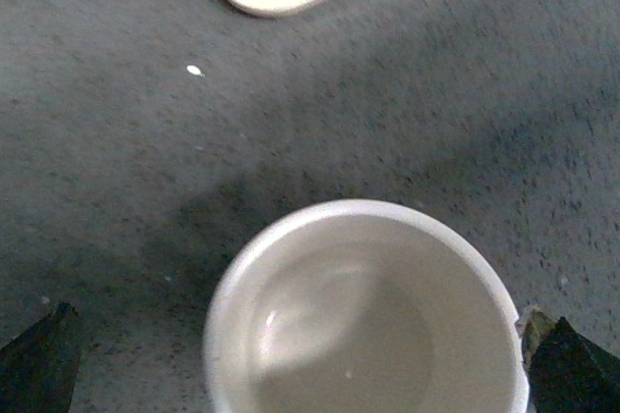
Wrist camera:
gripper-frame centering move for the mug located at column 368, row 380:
4.1 centimetres to the right, 10.5 centimetres down
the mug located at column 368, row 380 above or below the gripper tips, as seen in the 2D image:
below
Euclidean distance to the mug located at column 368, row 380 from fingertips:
14.1 centimetres
